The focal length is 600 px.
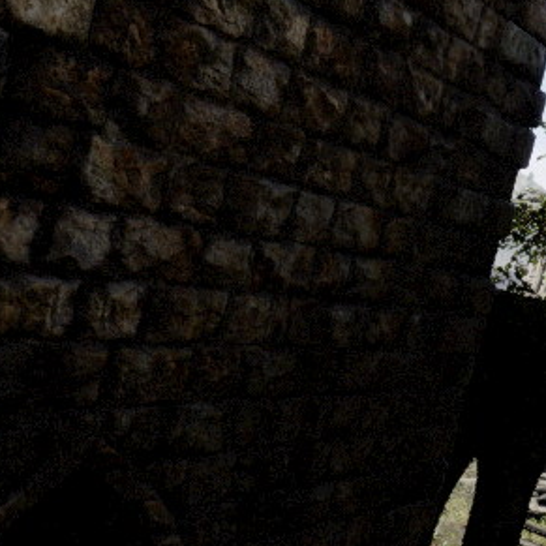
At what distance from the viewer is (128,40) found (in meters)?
3.54

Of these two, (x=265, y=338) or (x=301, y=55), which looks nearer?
(x=301, y=55)

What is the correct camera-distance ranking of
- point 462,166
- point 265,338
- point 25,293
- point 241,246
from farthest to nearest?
point 462,166 → point 265,338 → point 241,246 → point 25,293

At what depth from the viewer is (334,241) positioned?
4.85 m

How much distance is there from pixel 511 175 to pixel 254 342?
338 centimetres

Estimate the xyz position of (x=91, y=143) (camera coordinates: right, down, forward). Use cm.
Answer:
(-101, -75, 359)

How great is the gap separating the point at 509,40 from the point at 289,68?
2.57 metres

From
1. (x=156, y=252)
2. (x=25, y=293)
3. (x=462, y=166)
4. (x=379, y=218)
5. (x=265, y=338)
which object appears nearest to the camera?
(x=25, y=293)

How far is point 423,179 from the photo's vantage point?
5.26 m

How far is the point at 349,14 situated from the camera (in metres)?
4.34

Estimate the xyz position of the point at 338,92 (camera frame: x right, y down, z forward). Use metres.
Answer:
(0.52, -1.38, 4.48)

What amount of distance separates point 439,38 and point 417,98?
57 centimetres

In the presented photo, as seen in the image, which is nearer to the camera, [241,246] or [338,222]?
[241,246]

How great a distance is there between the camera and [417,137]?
5.09 m

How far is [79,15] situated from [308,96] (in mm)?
1639

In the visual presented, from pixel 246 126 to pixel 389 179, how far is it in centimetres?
149

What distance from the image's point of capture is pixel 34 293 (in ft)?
12.0

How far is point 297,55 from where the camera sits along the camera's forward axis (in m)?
4.19

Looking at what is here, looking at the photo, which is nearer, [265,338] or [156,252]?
[156,252]

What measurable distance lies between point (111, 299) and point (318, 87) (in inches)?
81.0

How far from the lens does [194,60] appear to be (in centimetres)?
379

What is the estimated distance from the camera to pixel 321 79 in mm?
4357

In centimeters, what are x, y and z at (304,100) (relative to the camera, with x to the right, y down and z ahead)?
(25, -126, 432)
